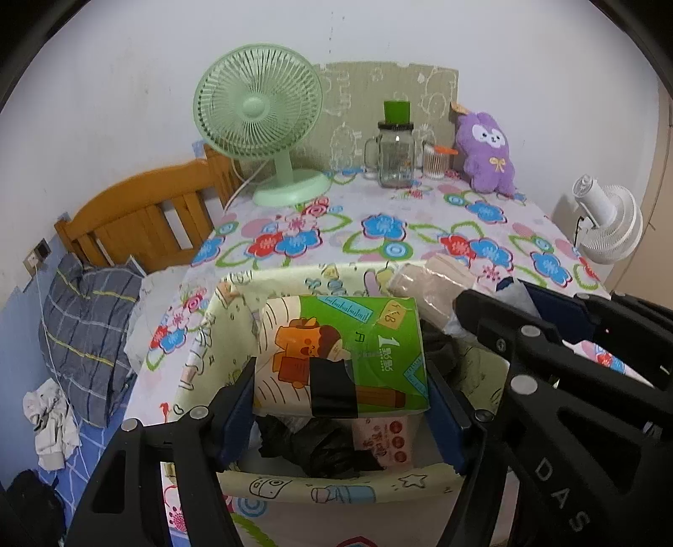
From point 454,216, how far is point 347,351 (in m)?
0.404

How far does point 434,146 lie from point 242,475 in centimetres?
63.5

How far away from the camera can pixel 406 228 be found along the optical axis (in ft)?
1.294

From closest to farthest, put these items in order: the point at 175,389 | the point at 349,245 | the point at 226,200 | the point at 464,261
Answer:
the point at 175,389 → the point at 464,261 → the point at 349,245 → the point at 226,200

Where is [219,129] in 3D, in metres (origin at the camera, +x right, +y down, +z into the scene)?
(-0.199, -0.273, 0.333)

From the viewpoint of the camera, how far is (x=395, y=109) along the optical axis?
0.393 metres

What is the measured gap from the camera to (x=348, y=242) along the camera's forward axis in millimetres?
380

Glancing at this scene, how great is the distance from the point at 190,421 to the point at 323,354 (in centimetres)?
5.9

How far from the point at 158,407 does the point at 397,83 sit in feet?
2.404

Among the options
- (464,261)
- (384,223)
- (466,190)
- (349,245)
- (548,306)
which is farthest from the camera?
(466,190)

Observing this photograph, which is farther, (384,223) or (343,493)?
(384,223)

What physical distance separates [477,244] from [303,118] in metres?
0.345

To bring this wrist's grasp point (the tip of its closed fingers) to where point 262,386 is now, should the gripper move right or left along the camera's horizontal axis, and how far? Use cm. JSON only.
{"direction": "left", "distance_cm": 3.1}

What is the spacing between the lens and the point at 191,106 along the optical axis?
0.442m

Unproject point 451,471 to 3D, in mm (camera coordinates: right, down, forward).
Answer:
(52, 82, 91)

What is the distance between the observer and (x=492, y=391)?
12.6 centimetres

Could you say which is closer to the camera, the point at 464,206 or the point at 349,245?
the point at 349,245

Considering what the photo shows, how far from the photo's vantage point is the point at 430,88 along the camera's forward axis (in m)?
0.442

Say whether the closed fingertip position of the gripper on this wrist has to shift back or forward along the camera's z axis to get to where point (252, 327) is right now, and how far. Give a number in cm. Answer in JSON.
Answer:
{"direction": "forward", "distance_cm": 8.8}

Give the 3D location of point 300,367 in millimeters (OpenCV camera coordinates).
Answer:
(-16, 30, 102)

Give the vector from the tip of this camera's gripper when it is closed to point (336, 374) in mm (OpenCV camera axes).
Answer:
(-1, -3, -30)

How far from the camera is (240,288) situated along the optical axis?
19.8 centimetres

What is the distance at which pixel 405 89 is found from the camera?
45.1 cm

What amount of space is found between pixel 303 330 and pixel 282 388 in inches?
1.06

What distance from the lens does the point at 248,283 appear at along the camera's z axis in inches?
7.70

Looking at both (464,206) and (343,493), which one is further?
(464,206)

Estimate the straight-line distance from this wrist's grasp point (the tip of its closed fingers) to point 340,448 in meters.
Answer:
0.063
